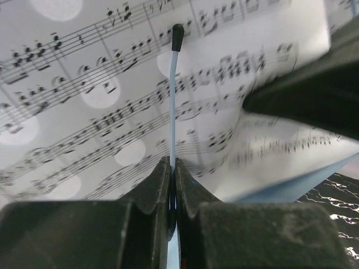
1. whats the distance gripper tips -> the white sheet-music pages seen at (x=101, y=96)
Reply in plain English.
From the end effector fingertips to the white sheet-music pages seen at (x=101, y=96) it is 0.065 m.
